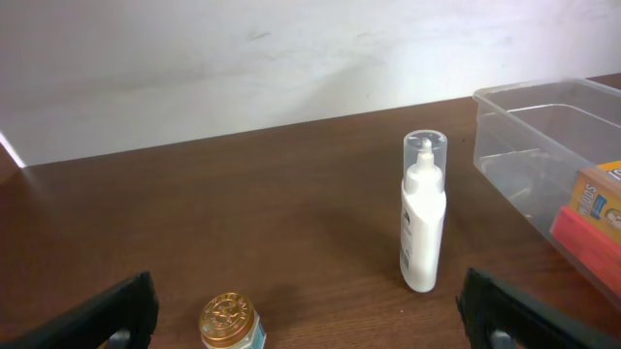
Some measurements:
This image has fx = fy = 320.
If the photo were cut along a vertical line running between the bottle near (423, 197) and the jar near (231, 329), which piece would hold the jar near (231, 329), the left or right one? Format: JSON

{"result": "left"}

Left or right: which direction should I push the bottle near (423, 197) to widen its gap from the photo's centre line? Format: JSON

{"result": "right"}

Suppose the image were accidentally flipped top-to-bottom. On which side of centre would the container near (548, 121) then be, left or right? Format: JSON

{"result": "right"}

